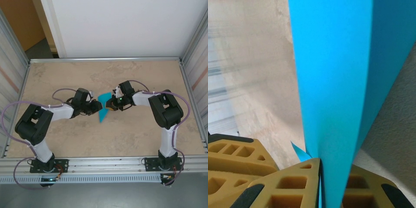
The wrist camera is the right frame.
Which is nearest the camera out of the paper seen at (331, 65) and pixel (288, 151)? Answer in JSON.
Answer: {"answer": "paper seen at (331, 65)"}
Q: distance between pixel (212, 139) and the paper seen at (331, 65)? In millimetres, please. A rough figure will do. Answer in JSON.
Answer: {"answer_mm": 115}
distance from pixel (296, 114) to pixel (288, 151)? In millimetres, please. A rough figure will do. Answer in JSON.
Answer: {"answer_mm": 76}
Of pixel (212, 139) and pixel (296, 114), which one is farther from the camera? Answer in JSON.
Answer: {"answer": "pixel (296, 114)"}
Of the two, pixel (408, 115) and pixel (294, 143), which is closest to the camera? Answer in JSON.
Answer: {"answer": "pixel (408, 115)"}
